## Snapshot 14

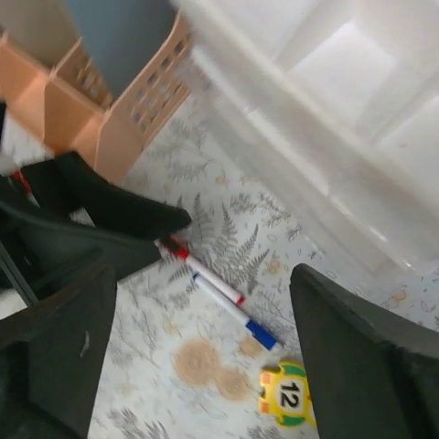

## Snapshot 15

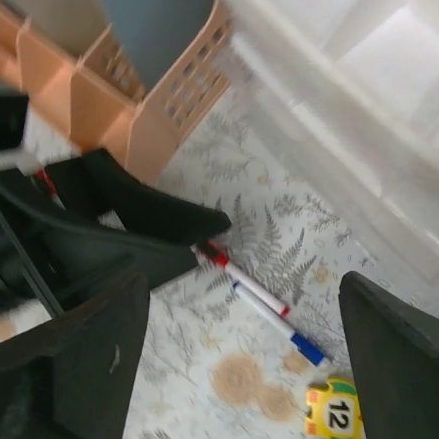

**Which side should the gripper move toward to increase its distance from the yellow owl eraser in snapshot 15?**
Left.

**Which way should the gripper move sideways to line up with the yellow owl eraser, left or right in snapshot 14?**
Right.

